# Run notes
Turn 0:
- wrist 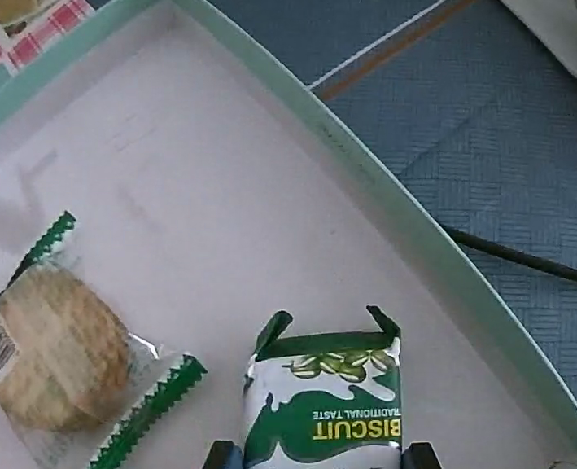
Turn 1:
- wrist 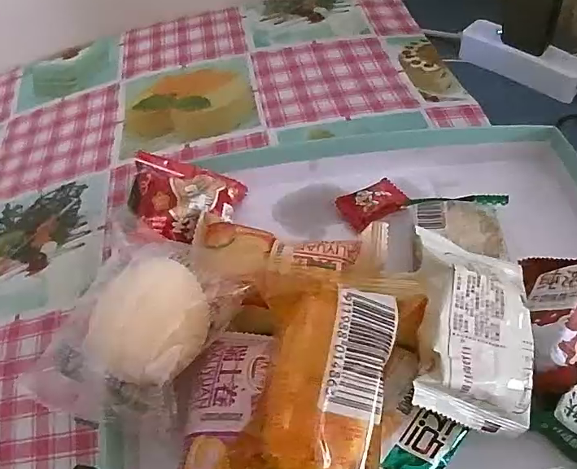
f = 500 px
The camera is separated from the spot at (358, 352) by 16.7cm.
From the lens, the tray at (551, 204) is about 30.5cm away.
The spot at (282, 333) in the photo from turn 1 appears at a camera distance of 18.5cm.
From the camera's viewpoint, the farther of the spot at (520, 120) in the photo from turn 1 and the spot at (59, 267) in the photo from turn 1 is the spot at (520, 120) in the photo from turn 1.
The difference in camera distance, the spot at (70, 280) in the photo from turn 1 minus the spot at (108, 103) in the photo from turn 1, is -12.9cm.
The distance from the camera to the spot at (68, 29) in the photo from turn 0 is 22.0cm.
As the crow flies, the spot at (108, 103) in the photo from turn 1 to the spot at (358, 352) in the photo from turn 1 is 36.4cm.
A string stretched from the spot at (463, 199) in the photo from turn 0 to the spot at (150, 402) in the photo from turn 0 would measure 11.9cm.
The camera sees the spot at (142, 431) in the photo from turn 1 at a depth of 21.7cm.
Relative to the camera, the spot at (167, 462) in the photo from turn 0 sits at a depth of 14.2cm.
